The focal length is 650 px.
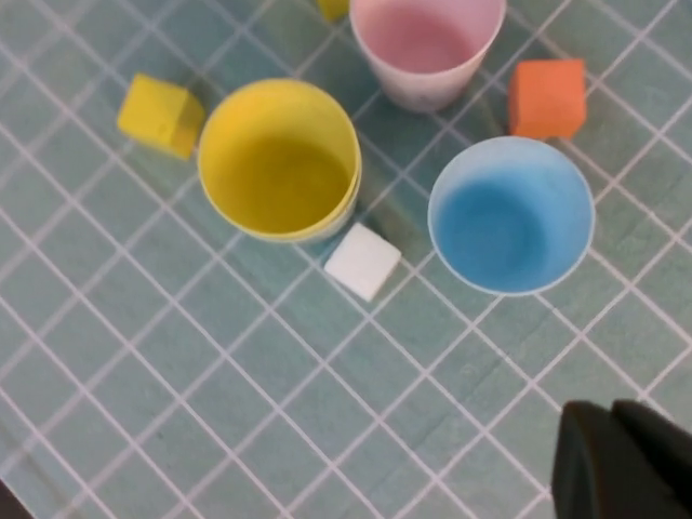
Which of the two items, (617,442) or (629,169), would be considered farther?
(629,169)

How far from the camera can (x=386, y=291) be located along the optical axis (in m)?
0.407

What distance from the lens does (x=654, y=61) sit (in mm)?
403

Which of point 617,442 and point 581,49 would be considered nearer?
point 617,442

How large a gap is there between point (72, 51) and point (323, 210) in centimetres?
20.3

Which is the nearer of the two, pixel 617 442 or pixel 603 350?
pixel 617 442

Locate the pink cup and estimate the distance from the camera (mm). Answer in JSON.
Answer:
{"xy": [427, 44], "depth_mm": 407}

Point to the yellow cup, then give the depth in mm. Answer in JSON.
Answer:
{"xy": [279, 157], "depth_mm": 380}

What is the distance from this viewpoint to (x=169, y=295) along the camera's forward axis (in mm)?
417

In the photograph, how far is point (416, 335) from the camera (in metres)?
0.402

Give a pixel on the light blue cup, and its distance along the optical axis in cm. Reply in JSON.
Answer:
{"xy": [510, 214], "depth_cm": 39.5}

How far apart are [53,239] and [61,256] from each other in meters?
0.013

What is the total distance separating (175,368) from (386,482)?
150 millimetres

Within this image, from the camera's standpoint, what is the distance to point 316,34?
1.373 feet

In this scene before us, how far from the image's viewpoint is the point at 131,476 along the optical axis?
16.33 inches

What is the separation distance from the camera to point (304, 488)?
404 millimetres

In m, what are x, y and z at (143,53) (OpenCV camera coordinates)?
(-0.128, -0.142, 0.433)

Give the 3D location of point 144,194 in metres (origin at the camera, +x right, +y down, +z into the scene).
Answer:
(-0.125, -0.049, 0.423)

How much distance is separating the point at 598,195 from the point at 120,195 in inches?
11.78

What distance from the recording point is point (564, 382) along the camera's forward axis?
0.392 metres
